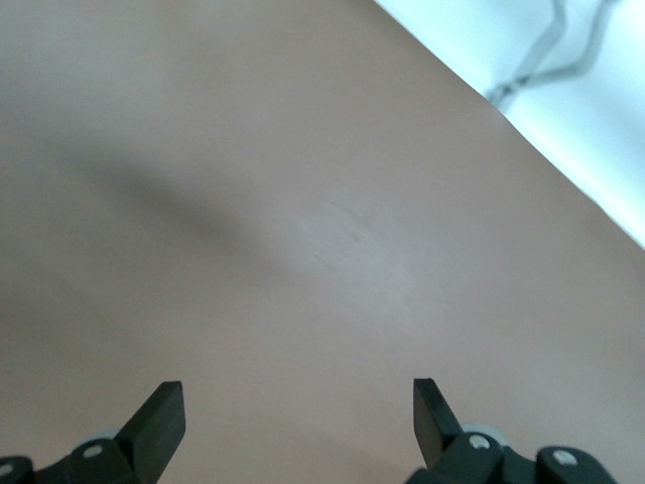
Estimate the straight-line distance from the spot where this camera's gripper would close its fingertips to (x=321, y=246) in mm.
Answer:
299

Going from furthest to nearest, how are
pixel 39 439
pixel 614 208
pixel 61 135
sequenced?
pixel 614 208 > pixel 39 439 > pixel 61 135

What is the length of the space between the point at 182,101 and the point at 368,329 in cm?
33.5

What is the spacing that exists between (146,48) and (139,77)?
31 mm

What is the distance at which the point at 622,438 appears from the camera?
21.25 inches

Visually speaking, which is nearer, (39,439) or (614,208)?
(39,439)

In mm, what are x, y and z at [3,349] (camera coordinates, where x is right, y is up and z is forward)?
(-349, -115, 419)

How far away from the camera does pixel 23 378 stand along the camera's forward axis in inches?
16.73

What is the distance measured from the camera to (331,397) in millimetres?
477

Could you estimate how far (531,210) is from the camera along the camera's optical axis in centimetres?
48.8

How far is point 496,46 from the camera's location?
0.448 m

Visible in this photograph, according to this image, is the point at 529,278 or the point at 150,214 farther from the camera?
the point at 529,278

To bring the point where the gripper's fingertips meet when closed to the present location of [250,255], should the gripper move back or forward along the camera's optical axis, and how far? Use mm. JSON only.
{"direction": "forward", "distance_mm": 283}

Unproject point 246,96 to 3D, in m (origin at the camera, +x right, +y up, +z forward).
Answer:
(-0.087, 0.163, 0.429)

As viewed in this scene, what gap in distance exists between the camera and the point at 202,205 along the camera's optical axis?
43.4 centimetres

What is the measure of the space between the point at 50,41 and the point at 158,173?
167 millimetres

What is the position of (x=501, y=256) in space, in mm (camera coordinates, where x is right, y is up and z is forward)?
(222, -16, 489)

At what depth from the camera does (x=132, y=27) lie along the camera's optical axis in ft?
1.333

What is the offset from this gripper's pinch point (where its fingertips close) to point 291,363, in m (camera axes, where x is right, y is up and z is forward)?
(-0.029, -0.083, 0.302)

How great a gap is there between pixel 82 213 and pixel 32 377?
0.626 feet

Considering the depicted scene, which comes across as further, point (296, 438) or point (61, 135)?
point (296, 438)

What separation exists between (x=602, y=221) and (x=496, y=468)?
52.5 centimetres

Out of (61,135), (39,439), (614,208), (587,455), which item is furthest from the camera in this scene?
(614,208)

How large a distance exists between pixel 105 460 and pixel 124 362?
1.272 ft

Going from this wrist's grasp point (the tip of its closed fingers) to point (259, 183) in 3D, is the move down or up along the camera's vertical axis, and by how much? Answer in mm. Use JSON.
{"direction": "up", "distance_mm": 128}

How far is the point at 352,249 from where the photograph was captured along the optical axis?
0.462m

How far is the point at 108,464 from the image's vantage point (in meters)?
0.098
